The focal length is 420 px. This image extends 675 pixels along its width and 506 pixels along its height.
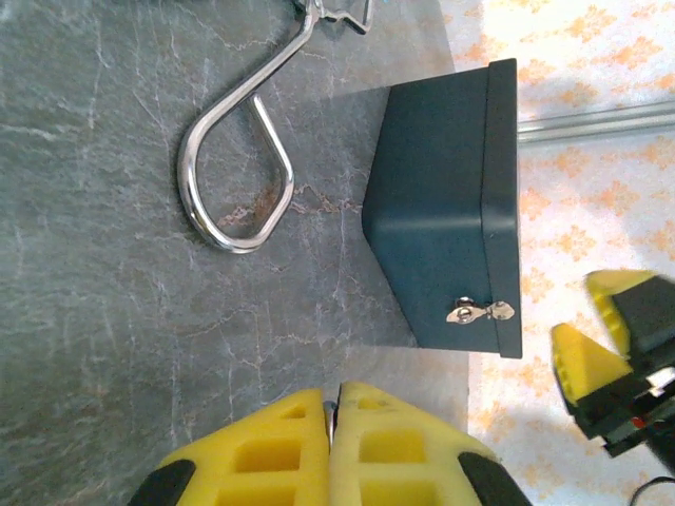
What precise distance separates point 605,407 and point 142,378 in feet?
1.120

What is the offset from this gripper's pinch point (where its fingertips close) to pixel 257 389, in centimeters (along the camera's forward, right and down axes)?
(3.7, -2.5, 0.8)

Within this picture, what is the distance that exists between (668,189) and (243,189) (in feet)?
2.436

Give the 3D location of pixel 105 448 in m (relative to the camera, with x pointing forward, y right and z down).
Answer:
(0.083, -0.046, 0.039)

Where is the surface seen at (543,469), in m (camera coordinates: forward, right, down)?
(0.600, 0.309, 0.315)

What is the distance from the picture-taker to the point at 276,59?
13.4cm

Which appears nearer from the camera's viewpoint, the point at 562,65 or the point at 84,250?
the point at 84,250

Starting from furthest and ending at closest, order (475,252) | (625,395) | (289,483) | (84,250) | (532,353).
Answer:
(532,353), (625,395), (475,252), (84,250), (289,483)

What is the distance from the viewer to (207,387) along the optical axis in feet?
0.360

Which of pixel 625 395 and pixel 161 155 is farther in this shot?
pixel 625 395

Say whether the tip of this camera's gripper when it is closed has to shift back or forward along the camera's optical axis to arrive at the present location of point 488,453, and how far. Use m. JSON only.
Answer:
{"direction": "back", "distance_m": 0.031}

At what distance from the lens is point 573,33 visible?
0.530 metres

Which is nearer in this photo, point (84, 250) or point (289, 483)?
point (289, 483)

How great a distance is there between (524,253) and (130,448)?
0.706 metres

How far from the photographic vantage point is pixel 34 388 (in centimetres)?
7.1

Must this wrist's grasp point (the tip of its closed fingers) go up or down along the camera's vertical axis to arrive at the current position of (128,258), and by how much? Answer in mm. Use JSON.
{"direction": "up", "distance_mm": 34}

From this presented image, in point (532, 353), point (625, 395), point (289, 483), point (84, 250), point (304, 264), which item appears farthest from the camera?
point (532, 353)

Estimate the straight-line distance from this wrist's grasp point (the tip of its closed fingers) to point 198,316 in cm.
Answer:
4.3

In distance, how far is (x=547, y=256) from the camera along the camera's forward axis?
0.674 meters

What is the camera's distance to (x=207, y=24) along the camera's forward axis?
112 mm

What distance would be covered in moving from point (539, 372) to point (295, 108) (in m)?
0.631

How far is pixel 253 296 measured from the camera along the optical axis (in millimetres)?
129

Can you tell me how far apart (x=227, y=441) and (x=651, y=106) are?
80.8 centimetres

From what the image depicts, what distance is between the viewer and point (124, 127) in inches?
3.47

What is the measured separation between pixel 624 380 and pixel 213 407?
1.102 ft

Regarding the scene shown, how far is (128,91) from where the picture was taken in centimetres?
8.9

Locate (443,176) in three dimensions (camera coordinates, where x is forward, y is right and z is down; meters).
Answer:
(0.206, 0.055, -0.039)
